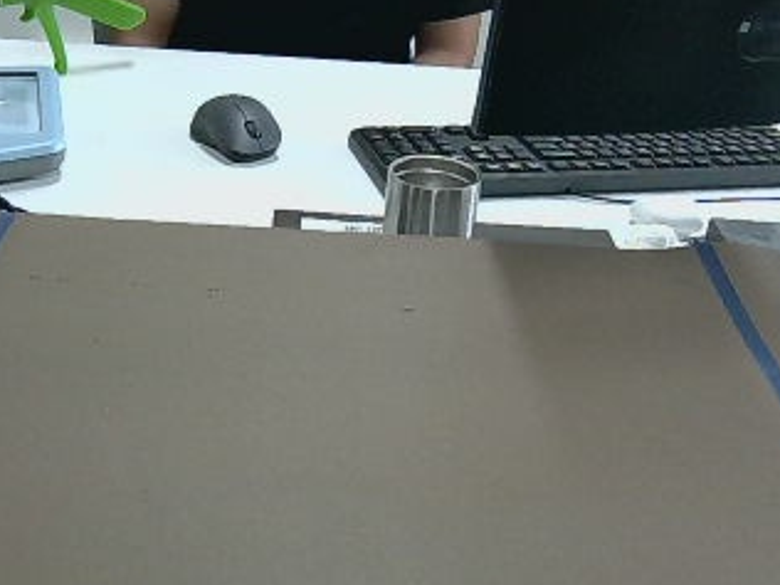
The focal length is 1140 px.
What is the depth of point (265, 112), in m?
1.041
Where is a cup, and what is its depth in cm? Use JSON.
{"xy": [430, 191], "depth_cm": 68.7}
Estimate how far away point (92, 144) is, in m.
1.026
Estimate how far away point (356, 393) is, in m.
0.507
